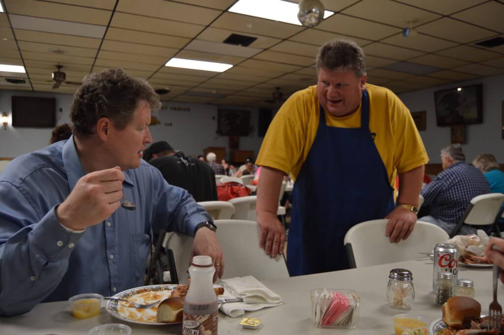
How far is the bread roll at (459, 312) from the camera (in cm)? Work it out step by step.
Endpoints: (442, 312), (481, 312)
True size ≈ 9.4 cm
Size in pixels = 481 - 442 = 39 px
Focal length ≈ 390 px
Distance from the camera = focal length · true size / size in pixels = 390 · 9.4 / 39 = 94.0 cm
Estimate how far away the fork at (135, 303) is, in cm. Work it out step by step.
Endpoints: (103, 299), (159, 303)
True size ≈ 14.8 cm
Size in pixels = √((159 - 103)² + (303 - 299)²) = 56 px
Distance from the camera = focal length · true size / size in pixels = 390 · 14.8 / 56 = 103.1 cm
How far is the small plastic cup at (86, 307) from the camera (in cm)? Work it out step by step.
Endpoints: (69, 306), (101, 306)
True size ≈ 8.4 cm
Size in pixels = 101 - 69 = 32 px
Distance from the camera = focal length · true size / size in pixels = 390 · 8.4 / 32 = 102.4 cm
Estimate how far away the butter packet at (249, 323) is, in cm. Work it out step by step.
Endpoints: (240, 322), (260, 324)
True size ≈ 5.1 cm
Size in pixels = √((260 - 240)² + (324 - 322)²) = 20 px
Distance from the camera = focal length · true size / size in pixels = 390 · 5.1 / 20 = 99.4 cm
